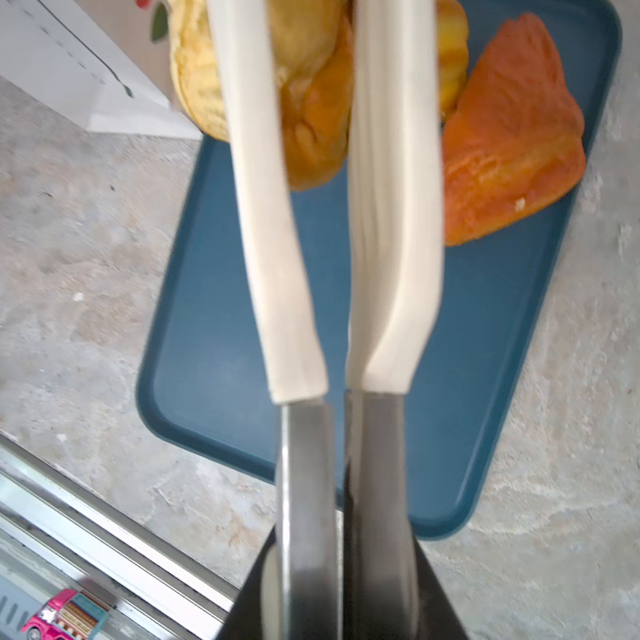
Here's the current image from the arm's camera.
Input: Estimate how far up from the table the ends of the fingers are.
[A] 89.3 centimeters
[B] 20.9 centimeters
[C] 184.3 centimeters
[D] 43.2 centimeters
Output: B
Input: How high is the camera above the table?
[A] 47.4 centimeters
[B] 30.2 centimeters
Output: B
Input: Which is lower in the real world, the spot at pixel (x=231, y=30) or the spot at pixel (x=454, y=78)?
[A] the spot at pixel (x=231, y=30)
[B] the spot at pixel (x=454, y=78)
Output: B
